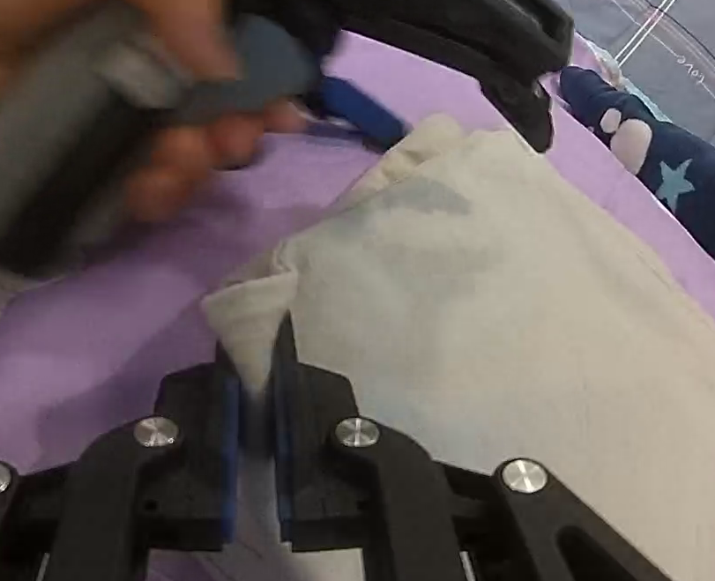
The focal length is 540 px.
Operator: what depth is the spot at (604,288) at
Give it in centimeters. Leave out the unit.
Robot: 26
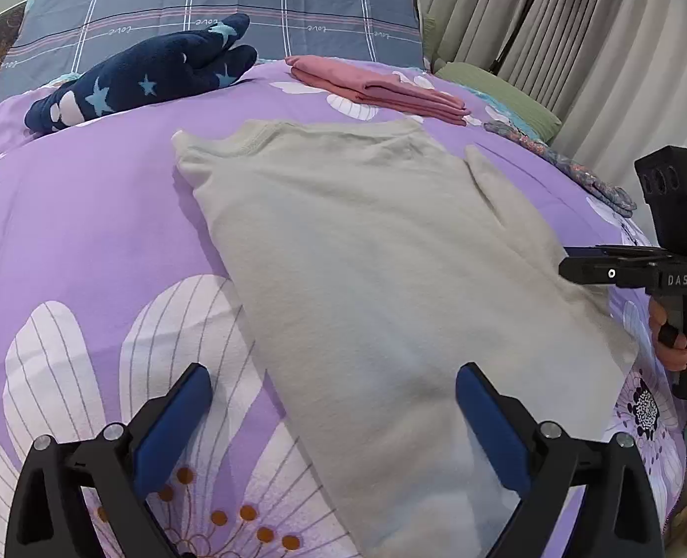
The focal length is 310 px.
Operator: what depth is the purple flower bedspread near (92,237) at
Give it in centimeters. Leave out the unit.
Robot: 12
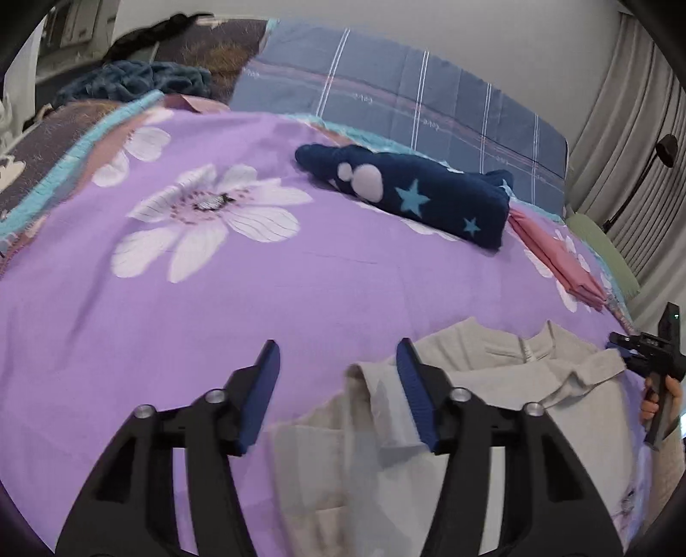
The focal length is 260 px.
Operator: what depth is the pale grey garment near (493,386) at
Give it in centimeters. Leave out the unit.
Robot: 16
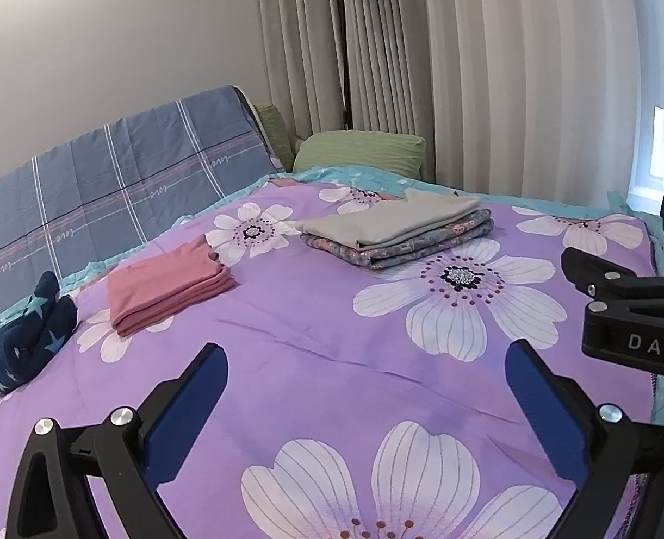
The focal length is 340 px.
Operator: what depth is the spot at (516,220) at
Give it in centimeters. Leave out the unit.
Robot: 51
